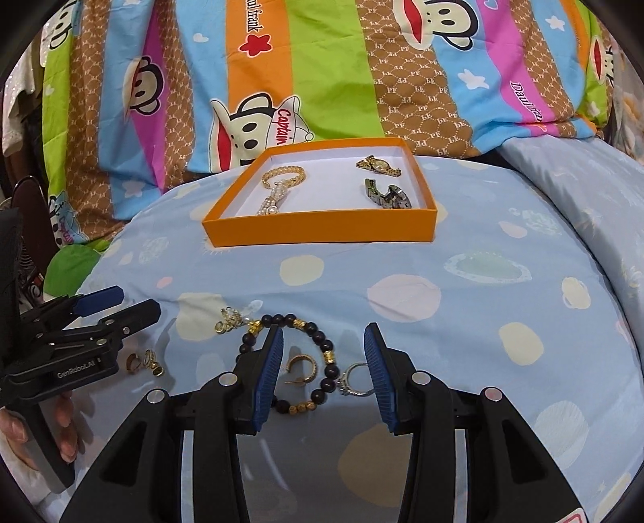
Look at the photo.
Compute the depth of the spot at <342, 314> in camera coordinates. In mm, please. ~156 mm.
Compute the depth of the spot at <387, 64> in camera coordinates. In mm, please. ~332 mm.
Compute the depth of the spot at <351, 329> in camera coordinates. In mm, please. ~147 mm.
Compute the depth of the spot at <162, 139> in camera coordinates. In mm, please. ~466 mm.
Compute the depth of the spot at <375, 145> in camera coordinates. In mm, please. ~325 mm.
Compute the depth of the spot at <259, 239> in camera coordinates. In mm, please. ~217 mm.
